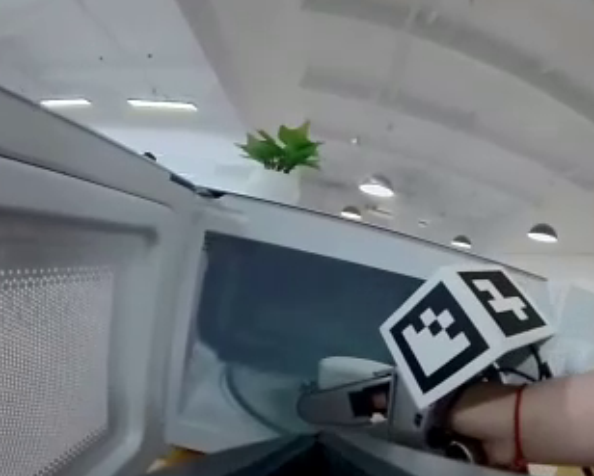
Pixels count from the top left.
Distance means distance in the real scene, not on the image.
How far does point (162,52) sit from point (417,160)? 389cm.
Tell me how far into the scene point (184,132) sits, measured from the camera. 431cm.
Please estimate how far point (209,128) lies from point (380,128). 248cm.
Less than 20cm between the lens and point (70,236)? Yep.
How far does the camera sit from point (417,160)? 463cm.
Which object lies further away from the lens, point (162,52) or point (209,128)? Point (209,128).
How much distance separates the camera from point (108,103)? 374cm.
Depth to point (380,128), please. 418cm.
